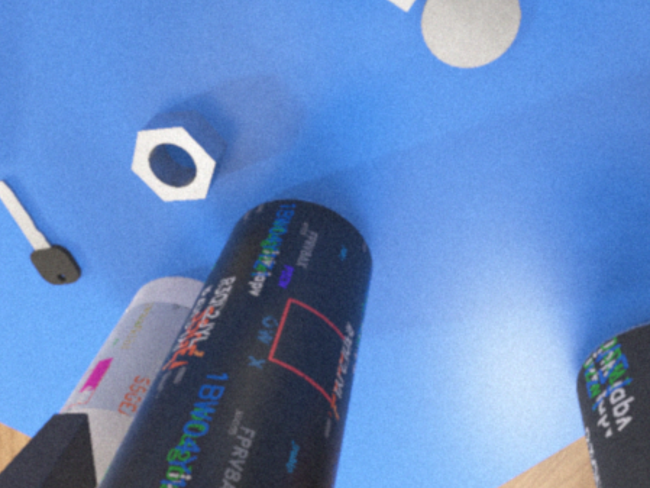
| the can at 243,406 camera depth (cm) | 13.2 |
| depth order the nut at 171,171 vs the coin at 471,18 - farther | nut |
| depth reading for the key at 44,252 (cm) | 23.8 |
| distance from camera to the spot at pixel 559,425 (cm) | 24.9 |
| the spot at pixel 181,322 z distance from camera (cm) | 21.8 |
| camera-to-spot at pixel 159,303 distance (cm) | 22.5 |
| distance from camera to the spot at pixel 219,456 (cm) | 12.2 |
